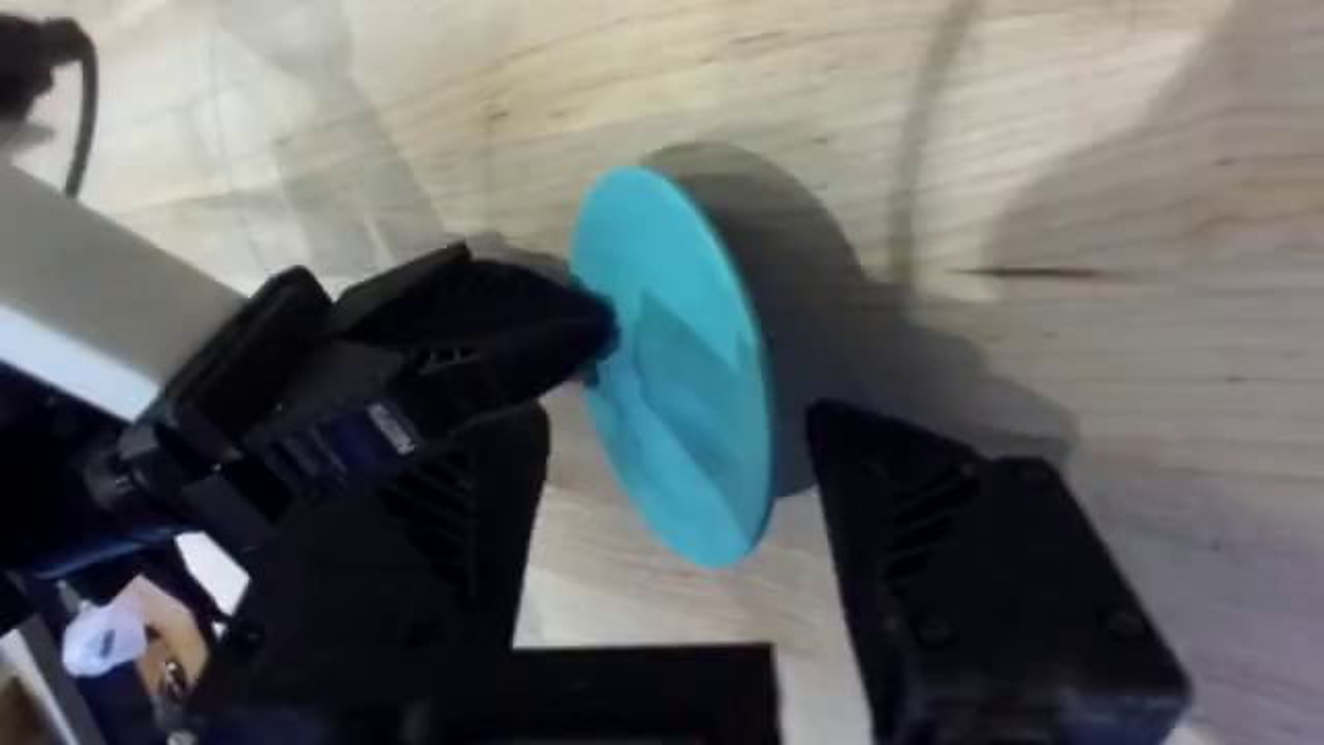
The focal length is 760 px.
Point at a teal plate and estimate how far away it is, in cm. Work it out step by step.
Location: (677, 392)
Opposite edges: (651, 173), (700, 563)
Apparent size = √((700 - 651)² + (563 - 173)²) = 393 px
Physical size ≈ 10.9 cm
Depth = focal length × physical size / apparent size = 760 × 10.9 / 393 = 21.1 cm
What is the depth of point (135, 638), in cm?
128.3
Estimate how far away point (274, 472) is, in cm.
22.1
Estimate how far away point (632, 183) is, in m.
0.200
